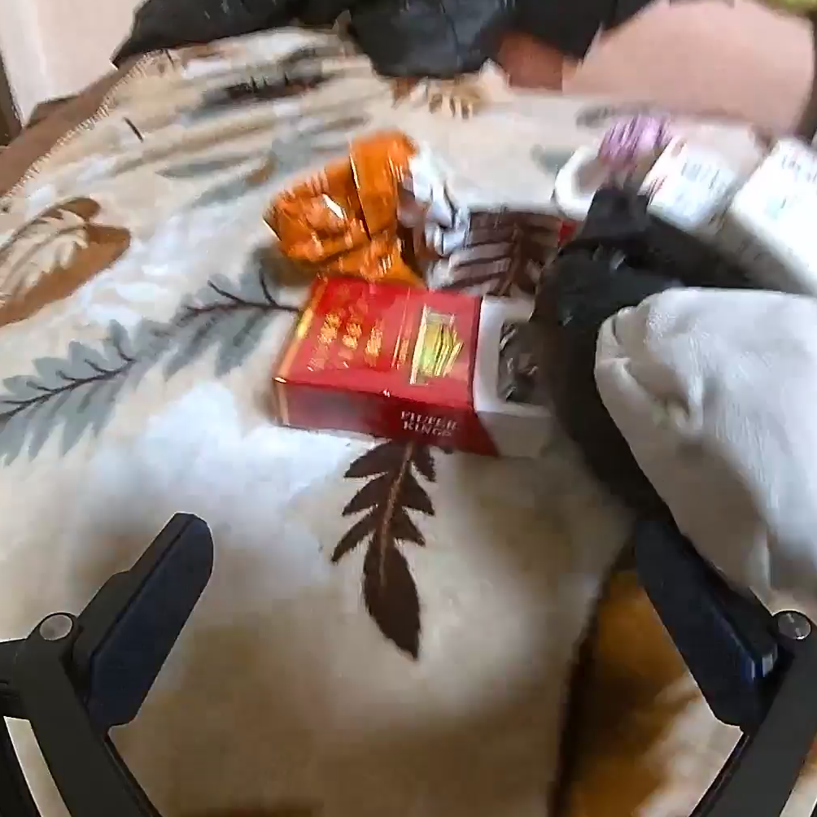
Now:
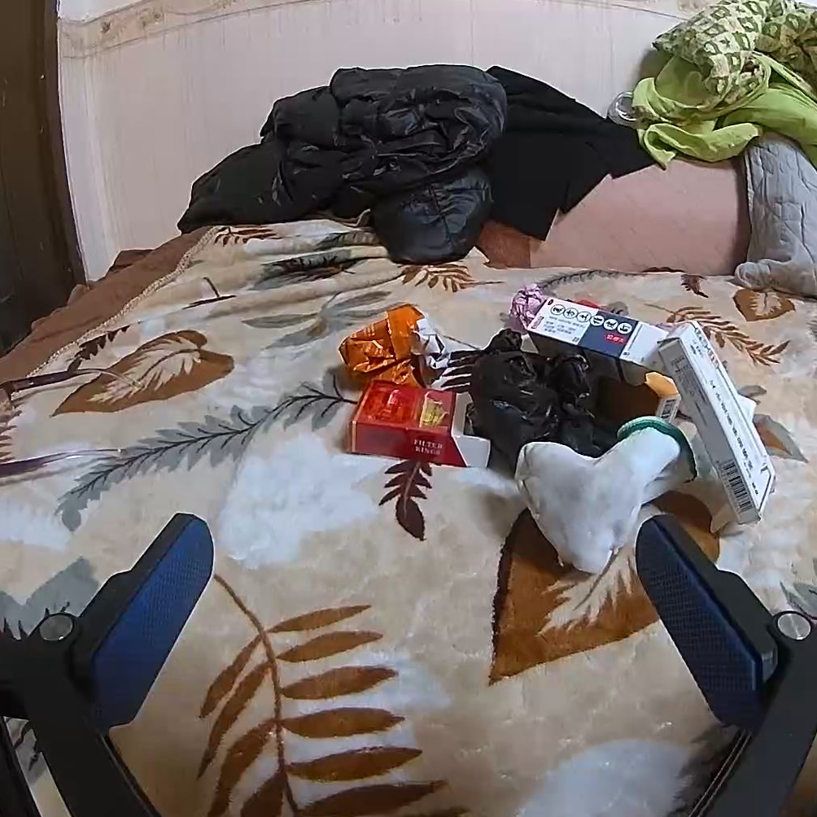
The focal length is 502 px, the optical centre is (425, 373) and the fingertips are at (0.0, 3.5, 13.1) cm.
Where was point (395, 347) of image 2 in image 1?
[368, 210]
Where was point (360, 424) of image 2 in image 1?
[295, 384]
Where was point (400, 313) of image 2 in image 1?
[376, 149]
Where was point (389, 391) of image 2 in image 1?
[355, 297]
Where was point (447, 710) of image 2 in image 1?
out of view
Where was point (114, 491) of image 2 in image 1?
out of view
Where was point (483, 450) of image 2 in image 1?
[537, 430]
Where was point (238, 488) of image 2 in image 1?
[87, 510]
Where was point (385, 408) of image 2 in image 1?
[346, 335]
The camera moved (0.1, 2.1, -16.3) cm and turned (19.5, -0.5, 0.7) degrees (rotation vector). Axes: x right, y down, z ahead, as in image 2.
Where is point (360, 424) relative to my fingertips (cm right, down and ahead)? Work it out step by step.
Match in image 1: (295, 384)
Lens distortion: small
Without the rotation = (295, 384) rotated by (-19.5, 0.5, -0.7) degrees = (292, 565)
Disparity in y = 565 - 424 = 141 px
Pixels from centre = 565 - 373 = 192 px
Depth = (focal length * move down - pixels from centre * move ahead) / disparity = (502 * 2.1 - 192 * (-16.3)) / 141 = (1054.2 - (-3129.6)) / 141 = 4183.8 / 141 = 29.7 cm
Right of the camera = (x - centre x) * depth / focal length = (360 - 425) * 29.7 / 502 = -3.8 cm
Down from the camera = (y - centre y) * depth / focal length = (424 - 373) * 29.7 / 502 = 3.0 cm
From the fingertips = (right, down, depth) - fingertips = (-3.8, 3.0, 29.7) - (0.0, 3.5, 13.1) = (-3.8, -0.5, 16.6) cm
If I closed now, would that point be between the fingertips? no
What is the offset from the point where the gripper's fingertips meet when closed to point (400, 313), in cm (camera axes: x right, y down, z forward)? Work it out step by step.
Match in image 1: (376, 149)
Lens distortion: too large to triangulate
Depth by eye ~ 34.8 cm
Right of the camera = (x - centre x) * depth / focal length = (400 - 425) * 34.8 / 502 = -1.7 cm
Down from the camera = (y - centre y) * depth / focal length = (313 - 373) * 34.8 / 502 = -4.2 cm
From the fingertips = (right, down, depth) - fingertips = (-1.7, -4.2, 34.8) - (0.0, 3.5, 13.1) = (-1.7, -7.7, 21.7) cm
If I closed now, would that point be between the fingertips? no
